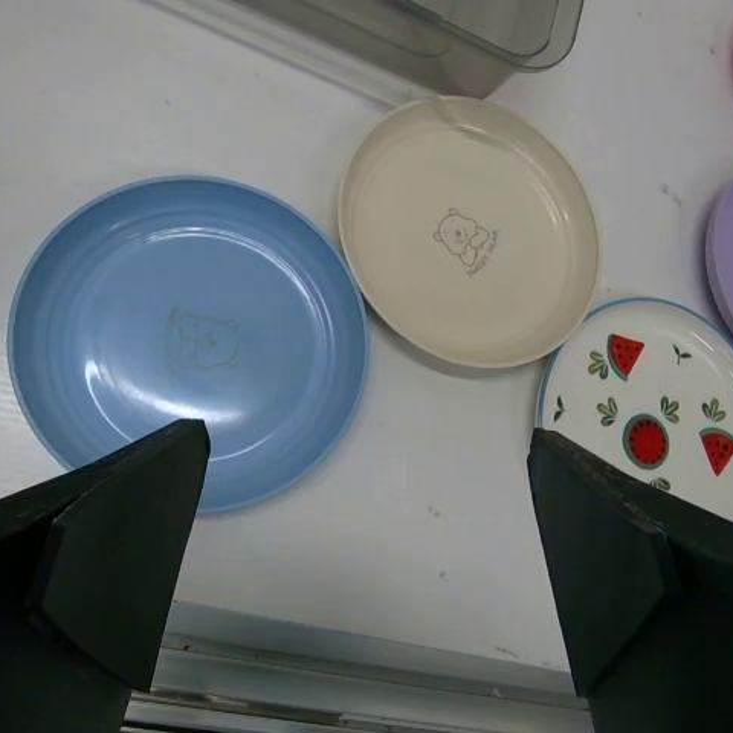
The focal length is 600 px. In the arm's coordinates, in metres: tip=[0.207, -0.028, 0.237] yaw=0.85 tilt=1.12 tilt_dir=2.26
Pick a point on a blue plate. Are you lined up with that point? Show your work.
Blue plate: at (185, 297)
Spot straight below the gripper: (264, 474)
Offset right in the image ≈ -0.053 m
Offset up in the image ≈ 0.105 m
Image right, in the arm's axes = (cos(yaw), sin(yaw)) = (cos(0.85), sin(0.85)) = (0.660, 0.751)
Image up, in the arm's axes = (-sin(yaw), cos(yaw)) = (-0.751, 0.660)
Move = offset right × image right + offset up × image up = -0.053 × (0.660, 0.751) + 0.105 × (-0.751, 0.660) = (-0.114, 0.029) m
Goal = tip + move = (0.207, -0.028) + (-0.114, 0.029) = (0.093, 0.001) m
Length of the move = √((-0.114)² + 0.029²) = 0.118 m
Lined up (within 0.02 m)? 0.118 ≥ 0.02, so no
